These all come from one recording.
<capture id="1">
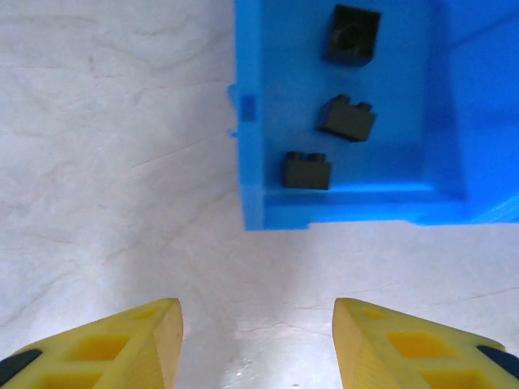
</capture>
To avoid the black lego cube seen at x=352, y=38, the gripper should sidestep left.
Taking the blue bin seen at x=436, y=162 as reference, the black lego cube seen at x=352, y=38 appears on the left side in the photo.
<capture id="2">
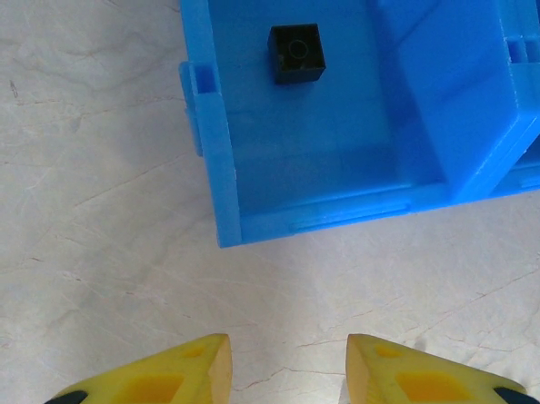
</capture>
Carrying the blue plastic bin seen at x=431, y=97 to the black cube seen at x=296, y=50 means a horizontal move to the left in the frame.
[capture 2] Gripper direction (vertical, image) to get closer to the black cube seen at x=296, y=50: up.
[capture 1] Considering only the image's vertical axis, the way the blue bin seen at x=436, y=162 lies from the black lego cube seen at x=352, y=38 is down.
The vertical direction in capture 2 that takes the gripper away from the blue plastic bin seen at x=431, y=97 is down.
